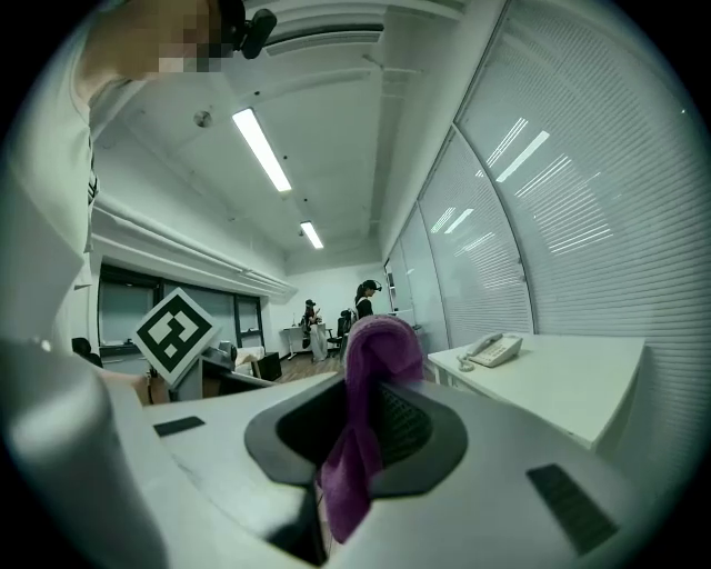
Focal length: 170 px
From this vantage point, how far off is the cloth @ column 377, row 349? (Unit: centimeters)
9.6

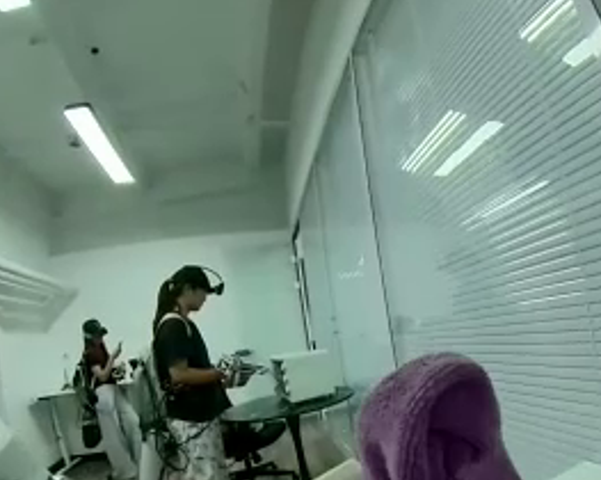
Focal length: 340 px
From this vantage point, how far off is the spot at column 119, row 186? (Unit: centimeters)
470.1

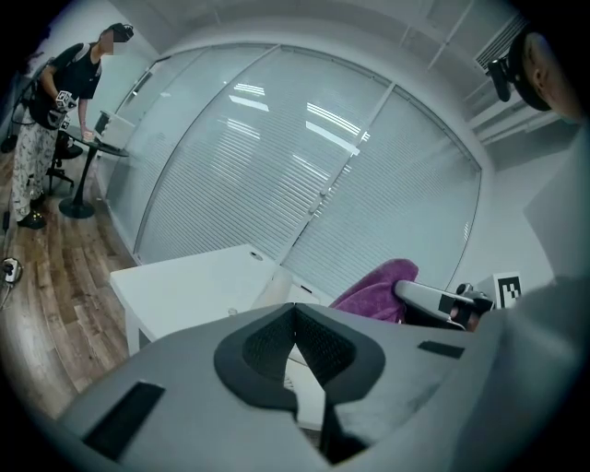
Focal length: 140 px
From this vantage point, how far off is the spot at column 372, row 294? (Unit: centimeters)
15.5

